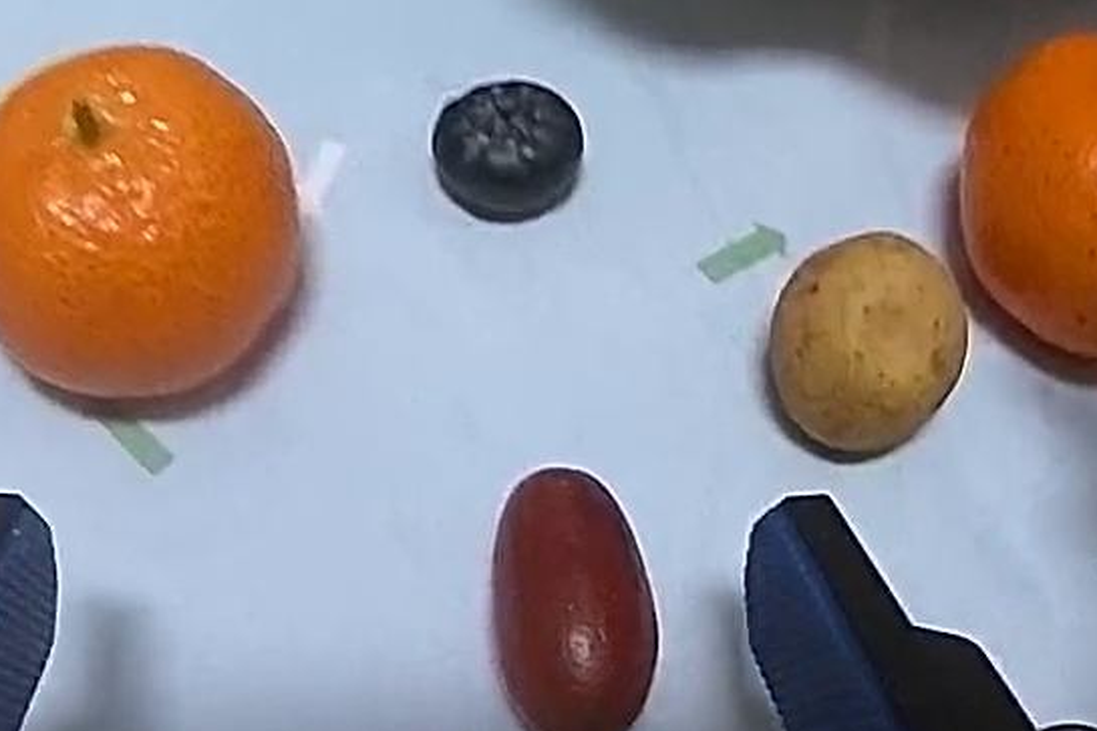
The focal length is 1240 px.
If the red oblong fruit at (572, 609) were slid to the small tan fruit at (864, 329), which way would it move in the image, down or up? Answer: Up
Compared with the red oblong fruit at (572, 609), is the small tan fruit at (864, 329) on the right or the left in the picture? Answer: Right
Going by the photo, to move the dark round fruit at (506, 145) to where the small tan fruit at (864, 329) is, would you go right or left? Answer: Right
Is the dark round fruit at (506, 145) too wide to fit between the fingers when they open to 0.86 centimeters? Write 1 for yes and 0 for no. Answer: 1
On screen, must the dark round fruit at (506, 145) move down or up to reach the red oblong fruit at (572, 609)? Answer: Down
